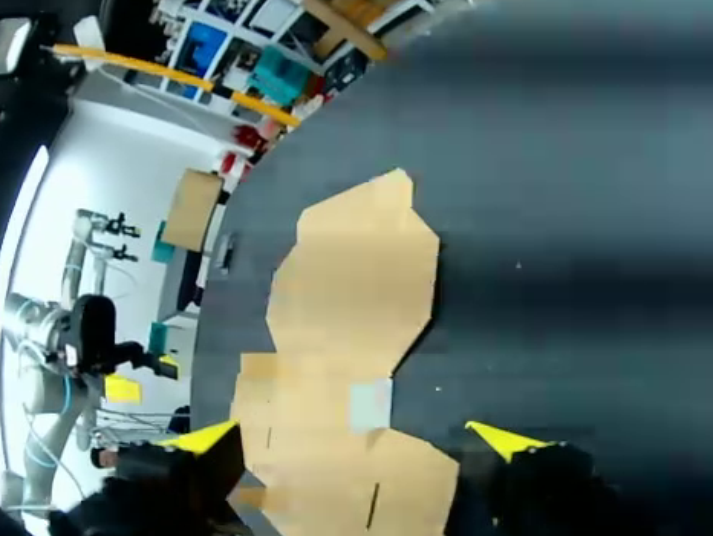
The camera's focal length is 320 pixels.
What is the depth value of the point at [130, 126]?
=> Around 267.3 cm
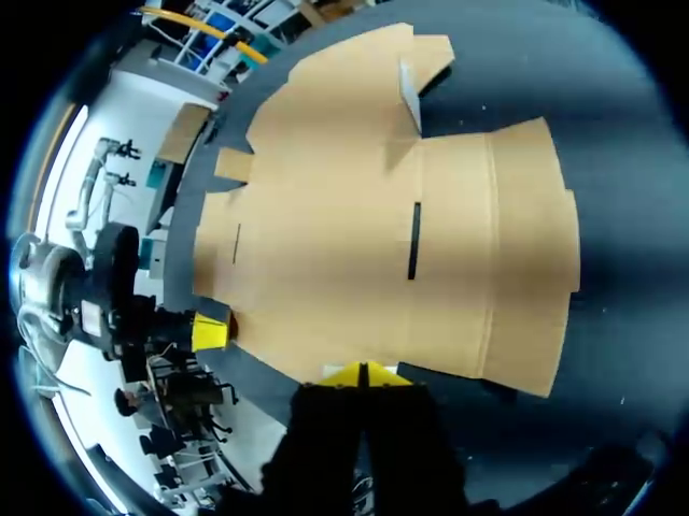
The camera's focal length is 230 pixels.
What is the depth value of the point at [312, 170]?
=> Around 16.9 cm
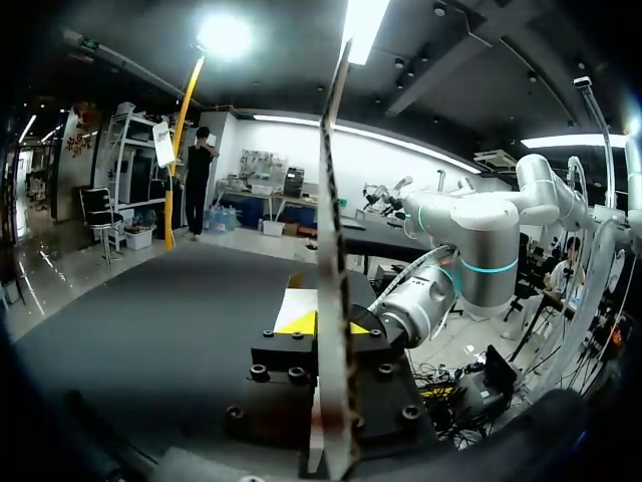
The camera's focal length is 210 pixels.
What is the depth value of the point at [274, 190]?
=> Around 443.9 cm
